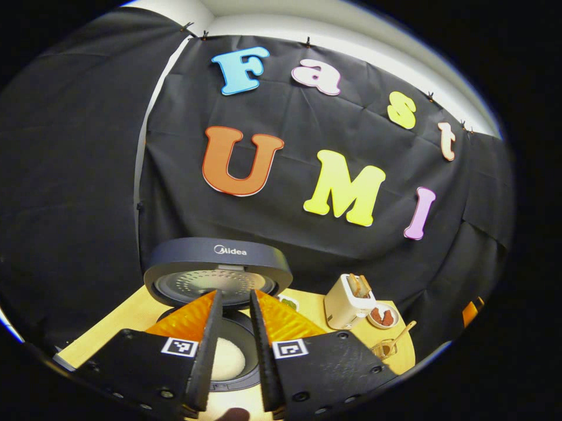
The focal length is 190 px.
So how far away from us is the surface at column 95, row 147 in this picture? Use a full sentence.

Relative to the camera, the surface at column 95, row 147 sits at a depth of 0.364 m.

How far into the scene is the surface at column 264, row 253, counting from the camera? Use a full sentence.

In this image, the depth of the surface at column 264, row 253 is roughly 0.214 m.

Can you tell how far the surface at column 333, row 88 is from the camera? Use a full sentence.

The distance from the camera to the surface at column 333, row 88 is 0.650 m.

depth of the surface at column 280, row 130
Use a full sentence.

The camera is separated from the surface at column 280, row 130 by 0.691 m.

